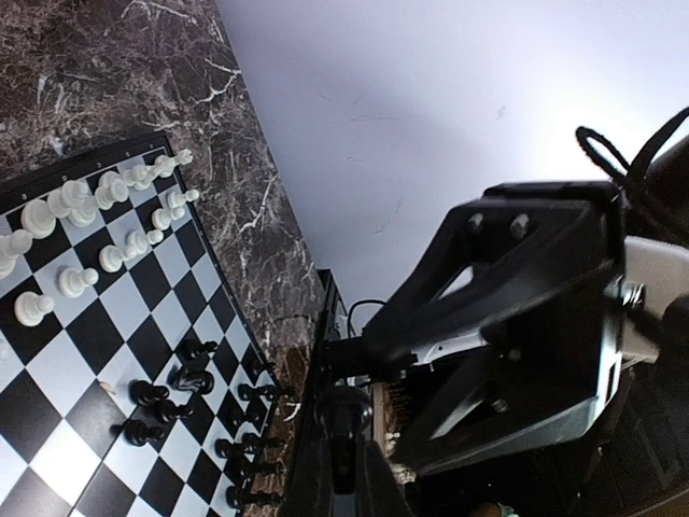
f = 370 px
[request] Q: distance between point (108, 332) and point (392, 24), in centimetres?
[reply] Around 58.1 centimetres
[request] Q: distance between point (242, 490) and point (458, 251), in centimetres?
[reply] Around 24.0 centimetres
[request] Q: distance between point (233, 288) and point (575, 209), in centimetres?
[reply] Around 32.4 centimetres
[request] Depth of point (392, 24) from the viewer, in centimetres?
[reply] Around 51.2 centimetres
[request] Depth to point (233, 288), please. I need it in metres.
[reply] Around 0.365 metres
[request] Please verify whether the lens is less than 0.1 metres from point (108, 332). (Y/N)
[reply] N
